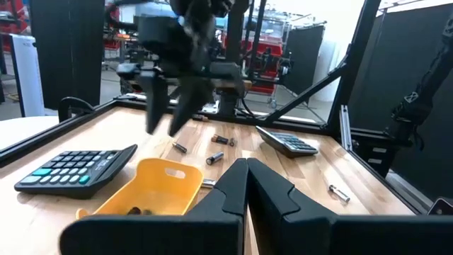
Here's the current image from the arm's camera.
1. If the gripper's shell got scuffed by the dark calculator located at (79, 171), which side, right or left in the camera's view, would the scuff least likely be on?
right
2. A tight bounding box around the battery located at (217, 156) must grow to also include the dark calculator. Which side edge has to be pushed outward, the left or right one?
left
